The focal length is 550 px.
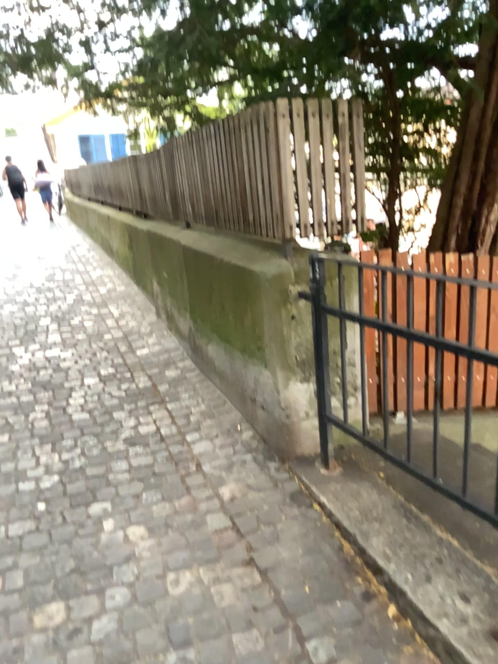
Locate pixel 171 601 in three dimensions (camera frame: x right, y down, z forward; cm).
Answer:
(-26, 90, 182)

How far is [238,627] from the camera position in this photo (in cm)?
172

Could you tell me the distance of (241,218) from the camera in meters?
2.90

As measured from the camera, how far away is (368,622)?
171 centimetres

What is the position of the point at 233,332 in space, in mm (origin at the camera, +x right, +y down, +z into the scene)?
(-87, 10, 2898)

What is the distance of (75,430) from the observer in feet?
9.79

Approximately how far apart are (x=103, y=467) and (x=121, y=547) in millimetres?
606

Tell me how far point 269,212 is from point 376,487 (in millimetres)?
1288

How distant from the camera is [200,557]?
79.6 inches

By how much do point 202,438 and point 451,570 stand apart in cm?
141

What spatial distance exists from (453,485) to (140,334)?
305cm

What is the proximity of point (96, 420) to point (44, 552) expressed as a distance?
1085 mm

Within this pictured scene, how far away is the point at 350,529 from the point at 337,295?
0.96m

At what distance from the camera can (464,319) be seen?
2.70 metres

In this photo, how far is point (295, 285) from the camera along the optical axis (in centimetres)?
245

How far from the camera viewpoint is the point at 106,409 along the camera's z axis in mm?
3227

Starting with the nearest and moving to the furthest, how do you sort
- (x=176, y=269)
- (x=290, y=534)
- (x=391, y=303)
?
(x=290, y=534) → (x=391, y=303) → (x=176, y=269)

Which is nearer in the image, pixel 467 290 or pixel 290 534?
pixel 290 534

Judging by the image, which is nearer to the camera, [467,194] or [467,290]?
[467,290]

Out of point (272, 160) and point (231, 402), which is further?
point (231, 402)

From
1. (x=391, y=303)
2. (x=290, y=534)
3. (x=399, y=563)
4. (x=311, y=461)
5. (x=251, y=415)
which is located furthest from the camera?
(x=251, y=415)

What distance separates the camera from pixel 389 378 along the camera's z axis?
2.45 metres

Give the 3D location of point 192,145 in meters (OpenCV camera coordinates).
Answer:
(-0.37, -1.17, 3.47)
